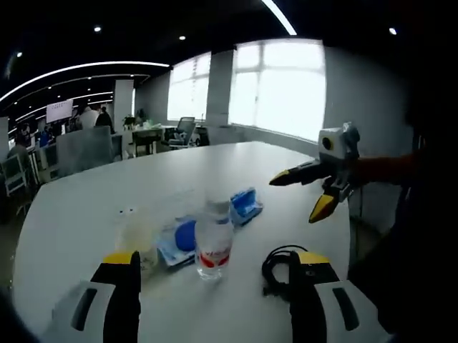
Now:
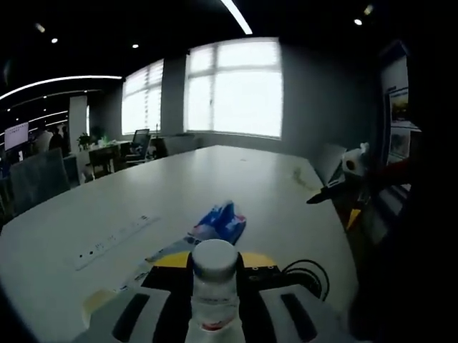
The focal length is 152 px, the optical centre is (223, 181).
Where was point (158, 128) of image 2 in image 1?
[203, 118]
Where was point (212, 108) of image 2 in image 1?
[257, 104]
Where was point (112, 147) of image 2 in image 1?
[157, 130]
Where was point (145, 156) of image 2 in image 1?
[188, 143]
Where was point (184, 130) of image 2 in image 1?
[229, 122]
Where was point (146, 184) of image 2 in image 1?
[186, 166]
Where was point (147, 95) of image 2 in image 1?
[194, 85]
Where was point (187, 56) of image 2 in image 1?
[234, 51]
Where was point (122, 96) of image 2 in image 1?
[169, 83]
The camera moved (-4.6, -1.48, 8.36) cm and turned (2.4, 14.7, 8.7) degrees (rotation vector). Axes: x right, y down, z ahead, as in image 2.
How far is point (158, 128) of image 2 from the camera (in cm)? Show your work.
In image 1: (203, 118)
Lens distortion: too large to triangulate
Depth ~ 288.8 cm
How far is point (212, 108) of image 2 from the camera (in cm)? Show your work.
In image 1: (257, 104)
Lens distortion: too large to triangulate
Depth ~ 233.4 cm
